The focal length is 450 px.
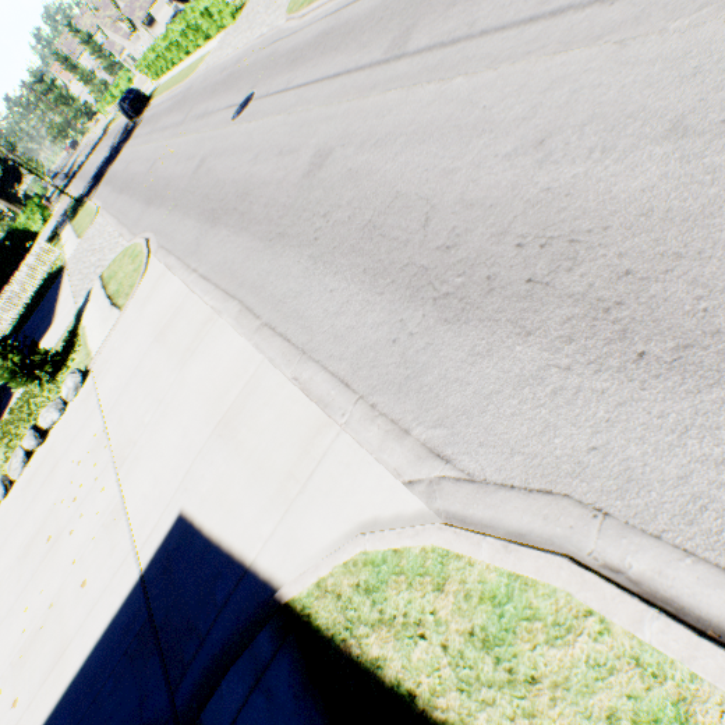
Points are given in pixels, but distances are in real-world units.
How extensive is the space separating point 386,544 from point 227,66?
2207 cm

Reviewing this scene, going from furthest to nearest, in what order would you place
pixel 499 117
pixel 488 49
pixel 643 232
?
pixel 488 49 → pixel 499 117 → pixel 643 232

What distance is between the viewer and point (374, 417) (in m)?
4.35

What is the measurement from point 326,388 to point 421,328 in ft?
4.30

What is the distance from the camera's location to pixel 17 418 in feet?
48.8

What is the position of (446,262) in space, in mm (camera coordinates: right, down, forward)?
(892, -1050, 4636)

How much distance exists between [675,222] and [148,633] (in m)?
6.63

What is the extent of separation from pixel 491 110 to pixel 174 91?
30.3m

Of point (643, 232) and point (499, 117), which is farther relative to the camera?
point (499, 117)

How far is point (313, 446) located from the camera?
474 cm

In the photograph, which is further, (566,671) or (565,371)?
(565,371)

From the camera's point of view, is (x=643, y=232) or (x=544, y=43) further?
(x=544, y=43)

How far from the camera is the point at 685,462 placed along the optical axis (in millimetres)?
2562

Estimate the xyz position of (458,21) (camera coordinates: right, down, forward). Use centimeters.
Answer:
(153, -543, 696)

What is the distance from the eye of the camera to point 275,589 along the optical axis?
13.7ft

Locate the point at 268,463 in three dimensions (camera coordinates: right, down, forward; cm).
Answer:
(-105, 114, 510)

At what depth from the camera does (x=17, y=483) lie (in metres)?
11.6

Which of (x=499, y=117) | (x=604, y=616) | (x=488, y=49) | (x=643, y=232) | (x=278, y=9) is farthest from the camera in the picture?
(x=278, y=9)

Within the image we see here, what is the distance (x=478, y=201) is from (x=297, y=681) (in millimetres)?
4720

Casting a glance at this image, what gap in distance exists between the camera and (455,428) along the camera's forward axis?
369 cm

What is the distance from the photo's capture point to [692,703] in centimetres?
207

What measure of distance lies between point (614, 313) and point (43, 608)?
9.13 metres

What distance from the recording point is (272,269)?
7.33 m
